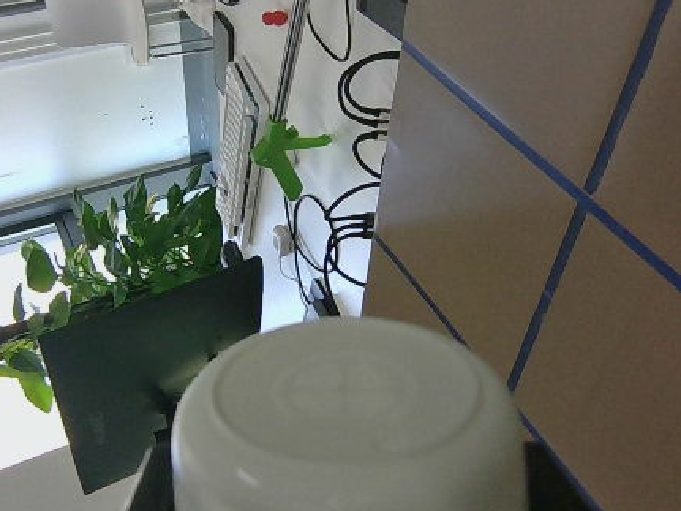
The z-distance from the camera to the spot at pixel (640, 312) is 51.8 cm.
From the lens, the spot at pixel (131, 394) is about 107.2 cm away.
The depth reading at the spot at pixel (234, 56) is 127.2 cm.
